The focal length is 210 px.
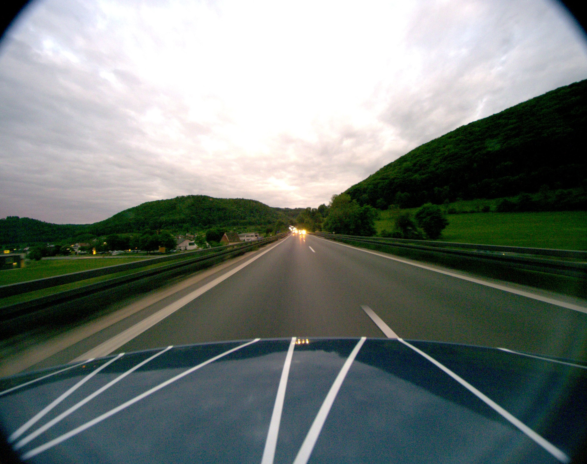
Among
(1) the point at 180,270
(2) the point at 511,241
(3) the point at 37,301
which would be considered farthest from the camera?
(2) the point at 511,241

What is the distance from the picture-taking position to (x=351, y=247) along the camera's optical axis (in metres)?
22.0

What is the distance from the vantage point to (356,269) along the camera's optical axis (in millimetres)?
9384

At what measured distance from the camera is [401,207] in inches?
2853

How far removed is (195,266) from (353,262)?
787 centimetres

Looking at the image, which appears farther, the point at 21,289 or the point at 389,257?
the point at 21,289

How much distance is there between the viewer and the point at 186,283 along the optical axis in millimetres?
7376

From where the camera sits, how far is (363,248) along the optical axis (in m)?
18.9

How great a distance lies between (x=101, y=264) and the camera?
75.7m

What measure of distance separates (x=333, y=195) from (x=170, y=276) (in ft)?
233

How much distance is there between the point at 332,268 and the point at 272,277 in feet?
11.0

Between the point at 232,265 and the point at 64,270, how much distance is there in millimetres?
82469

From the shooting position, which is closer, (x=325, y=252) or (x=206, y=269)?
(x=206, y=269)

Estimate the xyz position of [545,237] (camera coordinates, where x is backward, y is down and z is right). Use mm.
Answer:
(-65001, 918, 79248)

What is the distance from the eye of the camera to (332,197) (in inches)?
2821

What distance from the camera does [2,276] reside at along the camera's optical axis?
2112 inches

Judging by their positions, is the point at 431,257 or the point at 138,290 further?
the point at 431,257

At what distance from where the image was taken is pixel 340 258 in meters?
13.3

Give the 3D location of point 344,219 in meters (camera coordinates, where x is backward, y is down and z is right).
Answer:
(-62.75, -4.54, 15.25)

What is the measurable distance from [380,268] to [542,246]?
6828 centimetres

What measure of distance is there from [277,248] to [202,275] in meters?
12.8

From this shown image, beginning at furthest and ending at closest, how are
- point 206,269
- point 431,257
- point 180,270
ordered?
1. point 206,269
2. point 431,257
3. point 180,270

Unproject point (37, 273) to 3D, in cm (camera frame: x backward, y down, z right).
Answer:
(-5793, 1092, -7230)
